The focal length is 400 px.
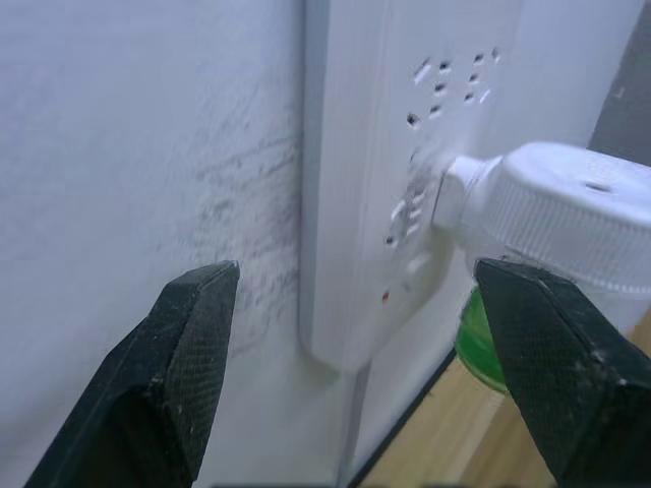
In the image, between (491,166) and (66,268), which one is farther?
(491,166)

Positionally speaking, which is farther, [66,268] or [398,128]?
[398,128]

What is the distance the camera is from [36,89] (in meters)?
0.072

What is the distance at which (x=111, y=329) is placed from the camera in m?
0.101

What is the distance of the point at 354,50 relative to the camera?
0.094 m

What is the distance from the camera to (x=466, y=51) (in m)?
0.127

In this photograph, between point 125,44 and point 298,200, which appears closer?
point 125,44

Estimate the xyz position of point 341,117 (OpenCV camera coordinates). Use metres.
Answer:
(0.005, -0.032, 0.103)

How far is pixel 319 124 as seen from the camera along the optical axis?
10.8 cm

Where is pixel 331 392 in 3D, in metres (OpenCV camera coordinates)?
(0.006, 0.083, 0.219)

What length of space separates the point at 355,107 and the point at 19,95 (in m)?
0.069

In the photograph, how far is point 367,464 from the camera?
0.320m

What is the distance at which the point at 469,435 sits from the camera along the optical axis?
1.084ft

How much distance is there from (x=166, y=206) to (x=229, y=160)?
0.068ft

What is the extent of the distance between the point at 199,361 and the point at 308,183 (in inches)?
2.55

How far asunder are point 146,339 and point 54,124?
0.148ft

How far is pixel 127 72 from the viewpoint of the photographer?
8.2 cm

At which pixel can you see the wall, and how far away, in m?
(131, 154), 0.089 m
